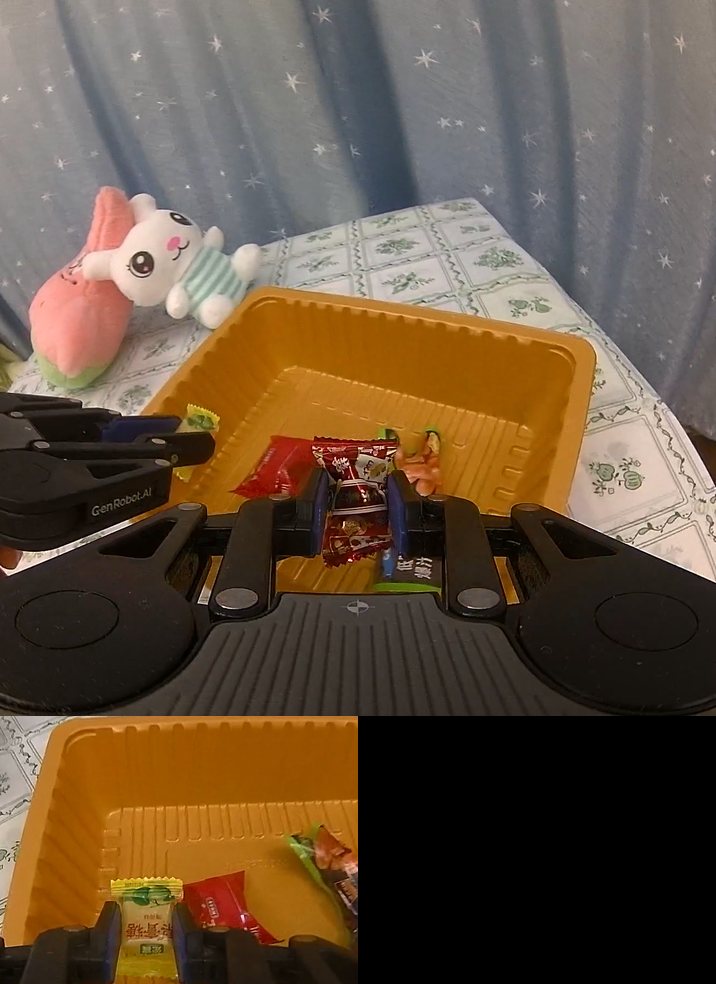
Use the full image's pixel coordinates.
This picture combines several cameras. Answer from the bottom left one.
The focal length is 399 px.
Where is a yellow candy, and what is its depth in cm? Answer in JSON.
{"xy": [144, 923], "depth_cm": 14.6}
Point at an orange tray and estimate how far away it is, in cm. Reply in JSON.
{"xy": [244, 734], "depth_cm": 25.1}
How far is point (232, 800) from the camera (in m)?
0.282
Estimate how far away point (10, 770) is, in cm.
33.8
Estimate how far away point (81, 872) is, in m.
0.233
